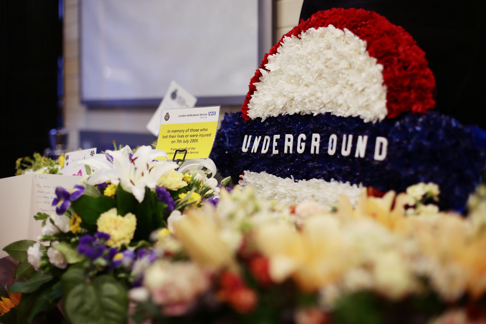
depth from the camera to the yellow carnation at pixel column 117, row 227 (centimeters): 55.4
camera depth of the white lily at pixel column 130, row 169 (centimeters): 60.2
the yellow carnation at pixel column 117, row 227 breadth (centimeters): 5.8
